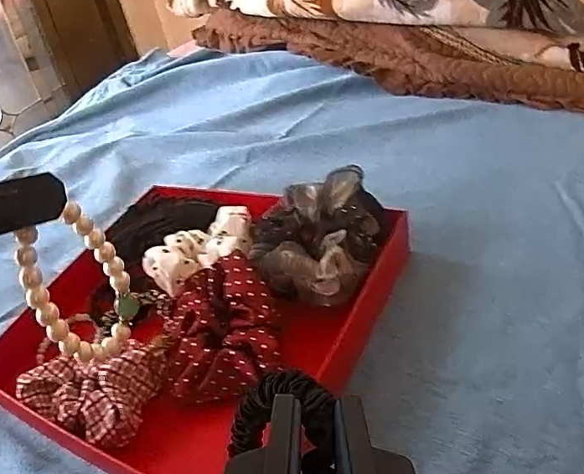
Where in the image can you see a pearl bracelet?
(66,284)

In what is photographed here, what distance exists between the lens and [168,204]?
41.8cm

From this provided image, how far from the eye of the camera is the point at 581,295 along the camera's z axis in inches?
11.76

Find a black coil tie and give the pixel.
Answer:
(267, 401)

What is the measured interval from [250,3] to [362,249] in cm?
52.4

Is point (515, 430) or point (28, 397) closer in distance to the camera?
point (515, 430)

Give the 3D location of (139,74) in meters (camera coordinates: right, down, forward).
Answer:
(-0.256, -0.277, 0.814)

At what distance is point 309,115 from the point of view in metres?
0.588

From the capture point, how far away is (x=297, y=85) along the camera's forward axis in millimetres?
635

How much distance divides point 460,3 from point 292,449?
1.717ft

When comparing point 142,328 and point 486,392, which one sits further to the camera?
point 142,328

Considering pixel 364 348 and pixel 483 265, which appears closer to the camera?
pixel 364 348

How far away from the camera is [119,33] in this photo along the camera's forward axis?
48.04 inches

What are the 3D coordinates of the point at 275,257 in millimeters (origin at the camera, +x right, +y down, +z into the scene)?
(-10, 13, 316)

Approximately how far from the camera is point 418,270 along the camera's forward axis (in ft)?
1.154

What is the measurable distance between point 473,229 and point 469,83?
0.822ft

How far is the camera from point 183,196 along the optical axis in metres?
0.422

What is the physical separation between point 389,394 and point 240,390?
85mm

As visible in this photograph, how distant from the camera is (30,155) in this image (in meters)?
0.687
